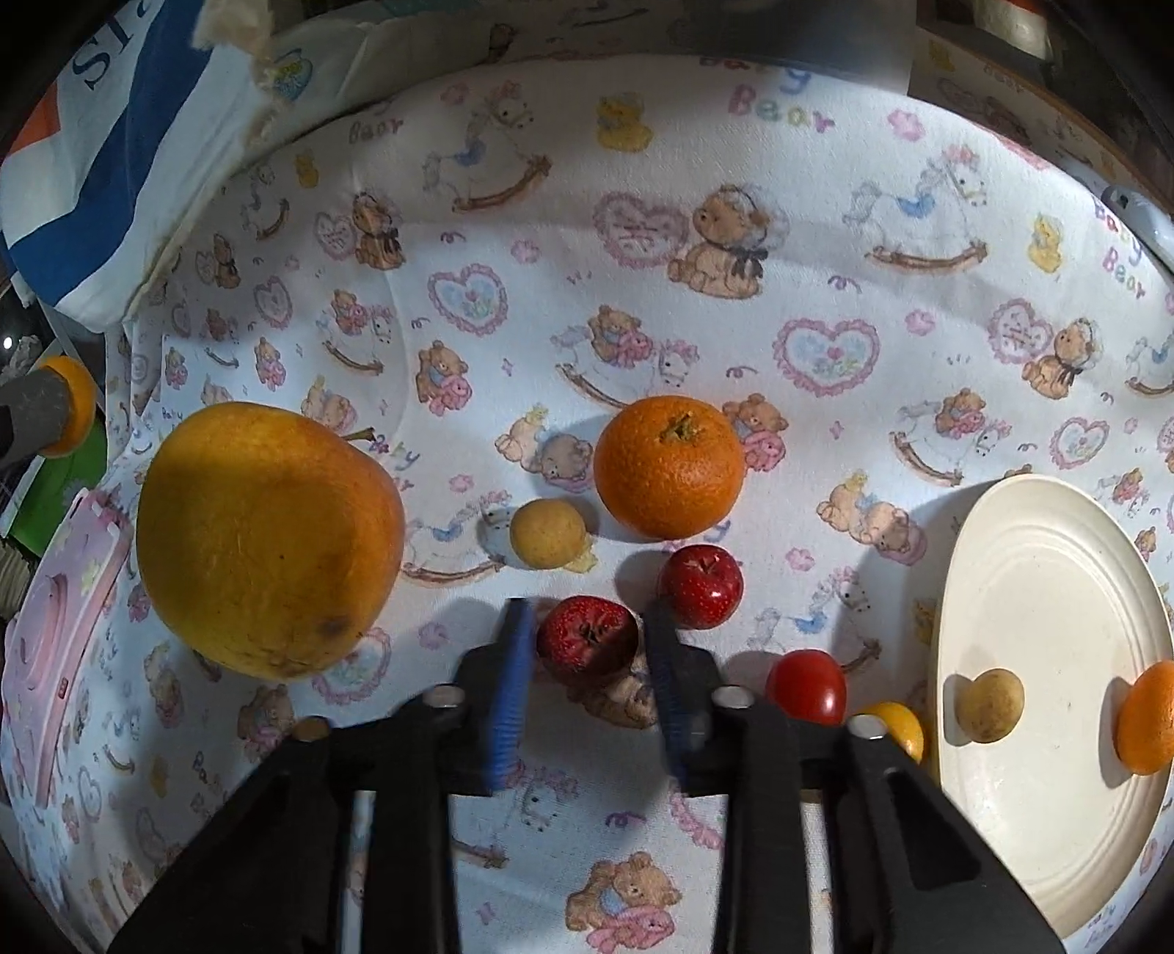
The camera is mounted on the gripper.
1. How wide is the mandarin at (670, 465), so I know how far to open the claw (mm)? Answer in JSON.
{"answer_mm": 49}
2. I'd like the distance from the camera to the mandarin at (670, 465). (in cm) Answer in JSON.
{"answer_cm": 13.1}
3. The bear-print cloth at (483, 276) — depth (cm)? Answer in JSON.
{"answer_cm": 14.9}
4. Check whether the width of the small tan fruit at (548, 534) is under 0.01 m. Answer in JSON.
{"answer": false}
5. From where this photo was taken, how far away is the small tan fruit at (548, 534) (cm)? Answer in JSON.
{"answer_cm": 13.8}
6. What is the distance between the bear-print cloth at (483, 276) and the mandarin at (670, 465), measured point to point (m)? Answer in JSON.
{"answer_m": 0.097}
